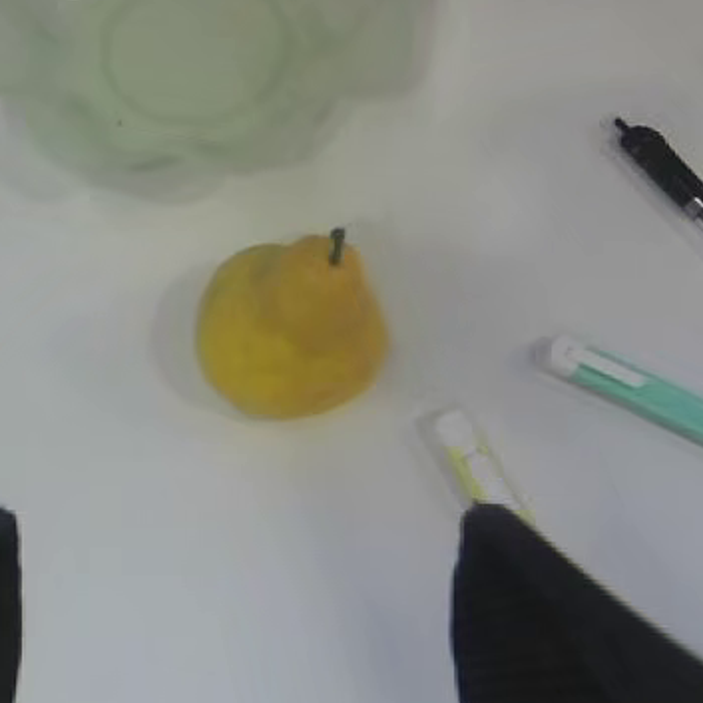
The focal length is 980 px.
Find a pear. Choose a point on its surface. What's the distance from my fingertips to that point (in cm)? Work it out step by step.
Where the fingertips would meet: pixel (235, 576), depth ≈ 12.0 cm
Pear: pixel (291, 331), depth ≈ 35.4 cm
Ahead = object depth − fingertip depth = 35.4 − 12.0 = 23.4 cm
Right of the fingertips ≈ 2.5 cm
Down from the fingertips ≈ -2.7 cm
Distance = √(ahead² + right² + down²) = √(23.4² + 2.5² + (-2.7)²) = 23.7 cm
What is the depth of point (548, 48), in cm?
47.6
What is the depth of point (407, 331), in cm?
42.2
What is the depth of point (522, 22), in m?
0.484
